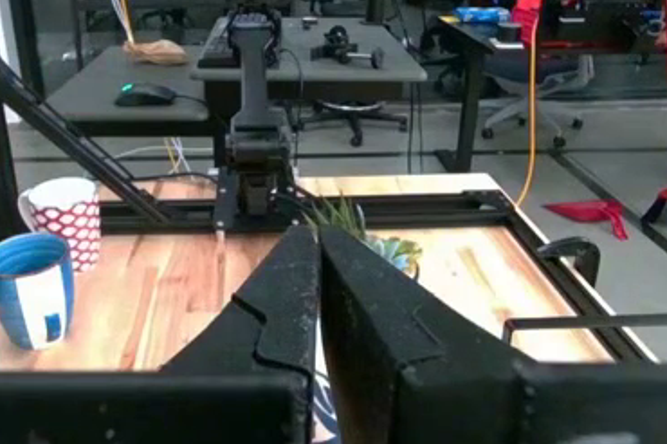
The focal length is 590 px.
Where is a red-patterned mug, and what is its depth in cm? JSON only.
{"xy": [60, 203], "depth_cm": 71.1}
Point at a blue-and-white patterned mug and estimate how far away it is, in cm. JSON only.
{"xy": [27, 273], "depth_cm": 56.8}
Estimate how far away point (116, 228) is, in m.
0.847
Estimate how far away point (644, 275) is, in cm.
221.2
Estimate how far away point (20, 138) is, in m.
3.173
